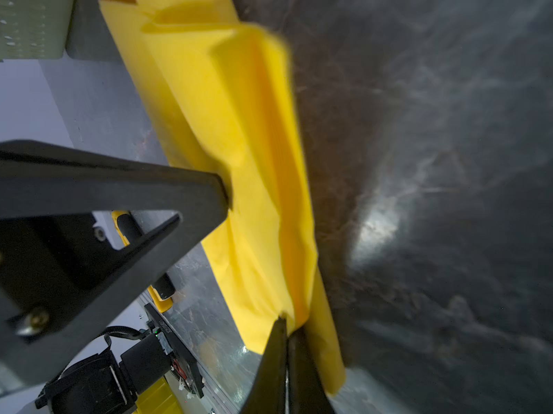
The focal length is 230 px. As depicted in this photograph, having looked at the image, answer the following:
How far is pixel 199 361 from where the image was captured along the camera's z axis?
310 mm

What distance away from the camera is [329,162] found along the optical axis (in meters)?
0.066

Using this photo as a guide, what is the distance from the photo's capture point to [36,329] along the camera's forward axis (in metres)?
0.076

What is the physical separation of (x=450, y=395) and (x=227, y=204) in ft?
0.287

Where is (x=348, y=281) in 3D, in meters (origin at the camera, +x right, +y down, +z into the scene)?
(0.024, 0.023, 0.076)

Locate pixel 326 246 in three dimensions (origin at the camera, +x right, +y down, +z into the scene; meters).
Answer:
(0.017, 0.012, 0.078)

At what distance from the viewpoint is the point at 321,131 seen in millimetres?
64

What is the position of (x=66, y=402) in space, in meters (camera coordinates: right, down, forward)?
(-0.246, 0.215, 0.294)

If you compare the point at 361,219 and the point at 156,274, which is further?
the point at 156,274

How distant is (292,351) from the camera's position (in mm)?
75

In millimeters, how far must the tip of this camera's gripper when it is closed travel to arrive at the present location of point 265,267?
28

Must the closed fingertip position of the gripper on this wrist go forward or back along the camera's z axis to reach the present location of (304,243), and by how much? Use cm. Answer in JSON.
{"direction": "back", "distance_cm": 1.8}

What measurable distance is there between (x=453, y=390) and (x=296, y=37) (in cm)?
9.9

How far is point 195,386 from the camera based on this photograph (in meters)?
0.341

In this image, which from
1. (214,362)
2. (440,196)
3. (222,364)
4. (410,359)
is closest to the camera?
(440,196)

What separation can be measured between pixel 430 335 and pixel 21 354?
11.9cm

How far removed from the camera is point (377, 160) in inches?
2.20

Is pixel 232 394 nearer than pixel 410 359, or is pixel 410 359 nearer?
pixel 410 359

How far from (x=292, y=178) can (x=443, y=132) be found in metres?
0.040

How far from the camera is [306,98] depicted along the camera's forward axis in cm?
6.4

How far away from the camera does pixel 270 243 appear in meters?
0.081

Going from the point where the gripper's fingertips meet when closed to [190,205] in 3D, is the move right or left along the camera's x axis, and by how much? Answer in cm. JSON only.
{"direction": "left", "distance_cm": 3.3}

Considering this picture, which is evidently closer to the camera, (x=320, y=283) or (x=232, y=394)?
(x=320, y=283)

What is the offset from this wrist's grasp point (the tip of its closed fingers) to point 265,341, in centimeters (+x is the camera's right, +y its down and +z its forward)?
(-0.8, 1.2, 1.7)

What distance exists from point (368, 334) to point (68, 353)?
9.9cm

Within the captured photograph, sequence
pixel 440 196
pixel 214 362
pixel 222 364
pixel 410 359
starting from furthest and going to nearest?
pixel 214 362 > pixel 222 364 > pixel 410 359 > pixel 440 196
